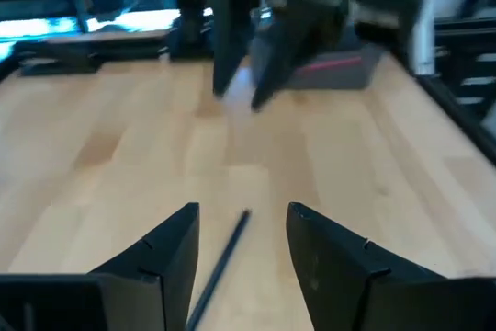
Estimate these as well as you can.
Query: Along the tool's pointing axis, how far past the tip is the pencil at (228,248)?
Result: about 12.5 centimetres
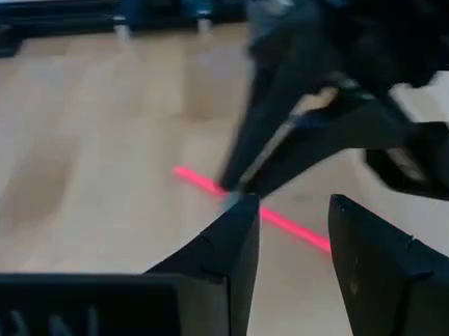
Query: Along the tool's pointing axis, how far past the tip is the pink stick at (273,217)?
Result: about 12.4 centimetres
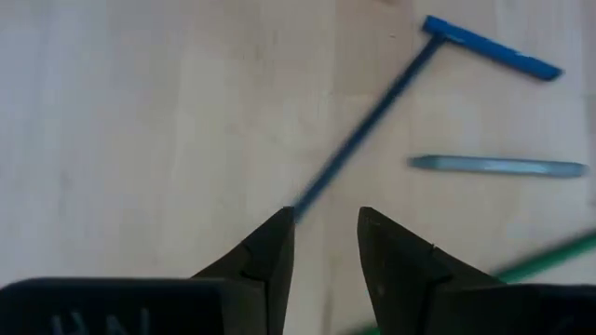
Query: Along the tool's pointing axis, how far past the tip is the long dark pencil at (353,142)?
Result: about 7.1 centimetres
